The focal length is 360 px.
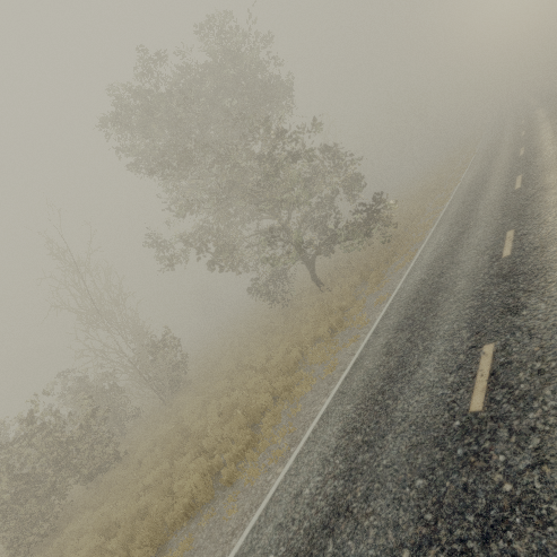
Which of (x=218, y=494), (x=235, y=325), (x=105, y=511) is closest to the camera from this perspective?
(x=218, y=494)

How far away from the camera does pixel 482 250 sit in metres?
9.84

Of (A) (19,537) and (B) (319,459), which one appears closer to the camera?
(B) (319,459)

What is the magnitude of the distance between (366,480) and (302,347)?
28.7 feet

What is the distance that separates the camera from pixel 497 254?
896cm

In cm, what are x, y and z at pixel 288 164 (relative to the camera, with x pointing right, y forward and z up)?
(38, 1396, 449)

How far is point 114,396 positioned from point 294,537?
18629 mm

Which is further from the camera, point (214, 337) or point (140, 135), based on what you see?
point (214, 337)

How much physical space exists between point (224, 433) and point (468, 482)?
7907 millimetres

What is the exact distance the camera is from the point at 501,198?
12975mm

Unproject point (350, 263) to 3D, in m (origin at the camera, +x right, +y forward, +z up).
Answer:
(3.98, 20.23, 0.86)

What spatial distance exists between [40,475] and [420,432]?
1469 centimetres

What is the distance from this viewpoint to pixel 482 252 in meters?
9.70

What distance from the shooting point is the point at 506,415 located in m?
4.66

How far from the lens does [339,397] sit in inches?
320

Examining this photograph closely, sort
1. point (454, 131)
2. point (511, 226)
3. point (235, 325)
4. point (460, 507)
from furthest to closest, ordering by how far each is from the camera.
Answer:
point (454, 131) → point (235, 325) → point (511, 226) → point (460, 507)

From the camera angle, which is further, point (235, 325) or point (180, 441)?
point (235, 325)

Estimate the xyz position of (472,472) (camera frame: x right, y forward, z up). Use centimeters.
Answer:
(217, 427, -217)

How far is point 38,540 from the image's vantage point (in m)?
12.8

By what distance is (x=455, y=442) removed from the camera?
15.7 feet

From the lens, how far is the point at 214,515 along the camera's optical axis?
7611mm

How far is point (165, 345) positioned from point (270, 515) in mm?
15638
